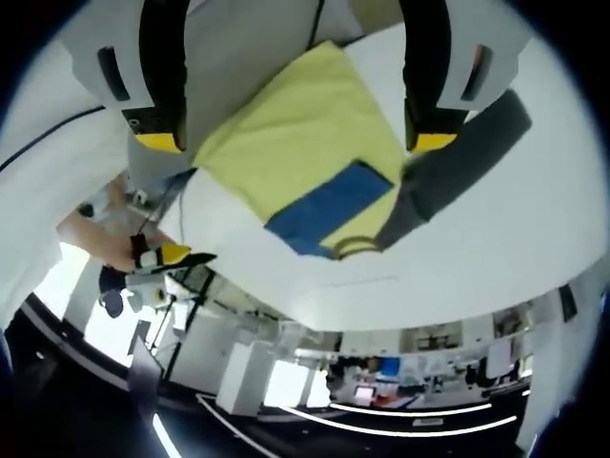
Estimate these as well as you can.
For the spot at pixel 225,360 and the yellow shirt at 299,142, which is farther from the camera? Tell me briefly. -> It would be the spot at pixel 225,360.
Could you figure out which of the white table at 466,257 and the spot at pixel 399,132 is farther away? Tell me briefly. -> That's the white table at 466,257.
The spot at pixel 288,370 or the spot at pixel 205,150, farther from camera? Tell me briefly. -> Probably the spot at pixel 288,370.
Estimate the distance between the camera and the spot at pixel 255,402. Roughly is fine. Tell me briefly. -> Maybe 3.33 metres.
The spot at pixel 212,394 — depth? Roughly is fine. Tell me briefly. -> About 3.68 metres.
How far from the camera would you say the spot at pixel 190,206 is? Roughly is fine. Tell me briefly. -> Approximately 0.54 metres.
